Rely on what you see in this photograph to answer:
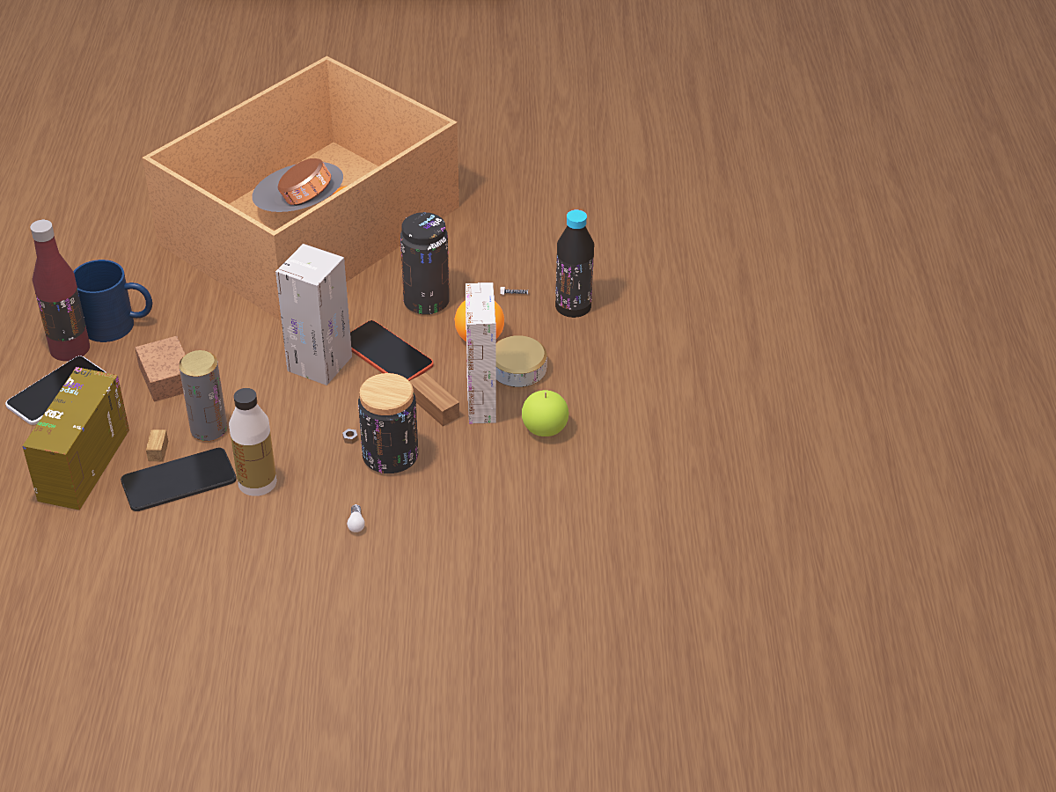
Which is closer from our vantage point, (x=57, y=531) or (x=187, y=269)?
(x=57, y=531)

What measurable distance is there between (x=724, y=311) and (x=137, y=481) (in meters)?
0.935

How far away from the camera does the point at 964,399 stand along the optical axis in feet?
8.082

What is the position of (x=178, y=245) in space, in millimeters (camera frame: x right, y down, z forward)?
(-561, -242, 2668)

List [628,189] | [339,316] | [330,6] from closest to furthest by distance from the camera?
[339,316]
[628,189]
[330,6]

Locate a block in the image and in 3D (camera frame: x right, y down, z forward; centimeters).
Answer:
(435, 399), at (-13.4, 0.6, 240.5)

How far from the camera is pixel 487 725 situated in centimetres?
202.6

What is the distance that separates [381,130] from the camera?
110.81 inches

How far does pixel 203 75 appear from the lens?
308.6 centimetres

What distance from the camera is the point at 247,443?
2.232m

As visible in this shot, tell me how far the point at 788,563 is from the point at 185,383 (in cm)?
86.1

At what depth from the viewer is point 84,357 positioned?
2498mm

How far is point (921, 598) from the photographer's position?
2181 mm

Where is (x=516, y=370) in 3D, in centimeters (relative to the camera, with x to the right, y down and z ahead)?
(-1.7, -3.8, 244.7)

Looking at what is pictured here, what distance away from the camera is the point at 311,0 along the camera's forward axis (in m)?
3.289

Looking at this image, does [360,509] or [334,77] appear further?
[334,77]

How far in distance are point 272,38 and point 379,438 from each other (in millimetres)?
1202

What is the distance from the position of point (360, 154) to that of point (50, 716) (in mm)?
1220
